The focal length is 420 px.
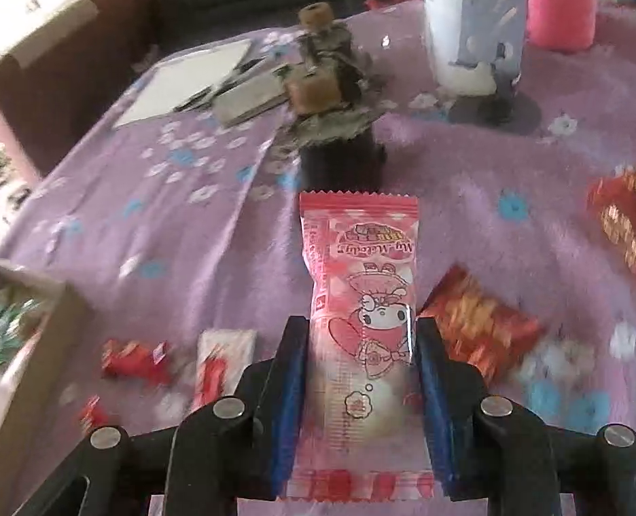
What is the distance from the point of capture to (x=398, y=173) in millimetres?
305

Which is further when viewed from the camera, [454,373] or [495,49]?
[495,49]

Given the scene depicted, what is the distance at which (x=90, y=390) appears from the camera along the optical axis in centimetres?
27.5

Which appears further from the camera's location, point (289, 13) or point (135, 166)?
point (289, 13)

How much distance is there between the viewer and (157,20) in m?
1.525

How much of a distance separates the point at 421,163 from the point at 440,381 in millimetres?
241

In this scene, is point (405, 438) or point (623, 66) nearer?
point (405, 438)

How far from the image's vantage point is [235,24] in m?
1.368

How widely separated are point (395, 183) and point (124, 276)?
0.240 meters

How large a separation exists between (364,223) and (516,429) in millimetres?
85

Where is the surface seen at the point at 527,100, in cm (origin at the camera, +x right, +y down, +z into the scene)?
(18.1, -13.6, 31.2)

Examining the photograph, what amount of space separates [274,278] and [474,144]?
0.569 ft

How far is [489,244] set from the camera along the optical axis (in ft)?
0.796

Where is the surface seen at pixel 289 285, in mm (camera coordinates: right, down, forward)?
(-19, 18, 276)

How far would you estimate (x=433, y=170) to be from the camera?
291 mm

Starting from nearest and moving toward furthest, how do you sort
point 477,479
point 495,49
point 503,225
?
point 477,479
point 503,225
point 495,49

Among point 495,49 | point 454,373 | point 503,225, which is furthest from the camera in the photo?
point 495,49

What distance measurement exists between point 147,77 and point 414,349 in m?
0.725

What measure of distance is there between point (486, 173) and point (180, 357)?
245 mm

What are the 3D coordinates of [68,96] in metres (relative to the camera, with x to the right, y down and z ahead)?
(-0.938, -0.566, 1.264)

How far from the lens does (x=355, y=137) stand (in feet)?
0.889

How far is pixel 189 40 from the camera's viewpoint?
4.798 ft

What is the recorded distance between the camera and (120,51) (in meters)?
1.415
